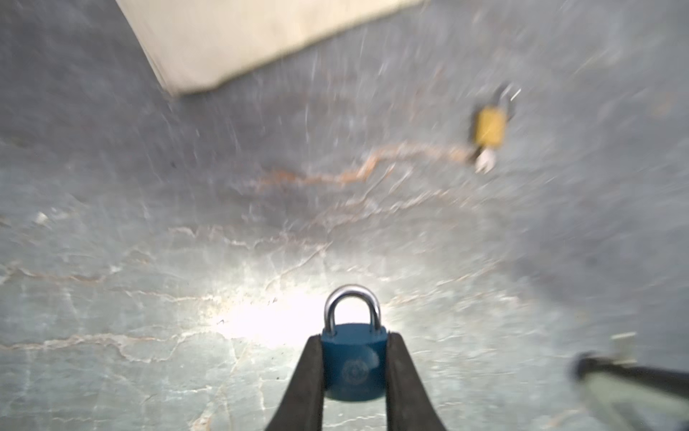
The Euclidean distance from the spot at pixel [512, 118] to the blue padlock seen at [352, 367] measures 22.1 centimetres.
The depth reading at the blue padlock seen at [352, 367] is 8.5 centimetres.
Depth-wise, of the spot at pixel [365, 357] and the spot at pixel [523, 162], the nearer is the spot at pixel [365, 357].
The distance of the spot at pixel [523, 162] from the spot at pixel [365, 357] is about 21.2 centimetres.
